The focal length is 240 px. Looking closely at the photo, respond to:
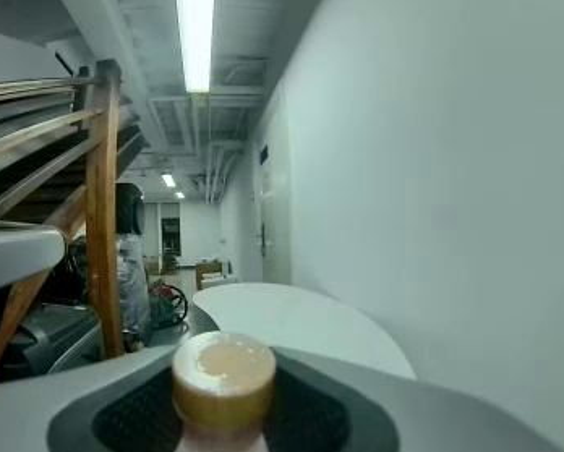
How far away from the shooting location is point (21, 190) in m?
0.423

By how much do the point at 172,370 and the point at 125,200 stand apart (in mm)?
2227

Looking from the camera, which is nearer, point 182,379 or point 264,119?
point 182,379

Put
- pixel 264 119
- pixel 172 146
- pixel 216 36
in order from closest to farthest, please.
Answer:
pixel 216 36, pixel 264 119, pixel 172 146

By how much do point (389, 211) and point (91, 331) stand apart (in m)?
1.060

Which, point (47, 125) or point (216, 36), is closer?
point (47, 125)

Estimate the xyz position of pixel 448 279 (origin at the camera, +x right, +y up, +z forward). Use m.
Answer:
(0.353, -0.108, 0.485)

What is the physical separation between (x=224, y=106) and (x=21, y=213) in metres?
1.541

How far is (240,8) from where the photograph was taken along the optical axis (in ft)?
3.420

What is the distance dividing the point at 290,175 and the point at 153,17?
3.751 ft

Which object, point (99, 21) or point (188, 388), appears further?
point (99, 21)

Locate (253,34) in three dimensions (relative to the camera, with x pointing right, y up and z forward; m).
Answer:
(-0.117, 1.135, 1.243)

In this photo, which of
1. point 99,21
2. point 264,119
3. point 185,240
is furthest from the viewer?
point 185,240

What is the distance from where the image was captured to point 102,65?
95.6 cm

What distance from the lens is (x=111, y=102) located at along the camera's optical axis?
98.0 centimetres

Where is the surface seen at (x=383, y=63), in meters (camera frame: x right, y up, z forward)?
(0.288, 0.428, 0.594)

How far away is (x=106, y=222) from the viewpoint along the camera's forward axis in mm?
947

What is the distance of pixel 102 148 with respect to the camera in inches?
37.23

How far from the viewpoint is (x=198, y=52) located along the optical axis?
3.379ft

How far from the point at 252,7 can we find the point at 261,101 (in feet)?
2.272

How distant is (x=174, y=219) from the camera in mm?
3364

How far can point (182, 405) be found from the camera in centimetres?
7.2

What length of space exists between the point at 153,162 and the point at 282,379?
10.132 feet
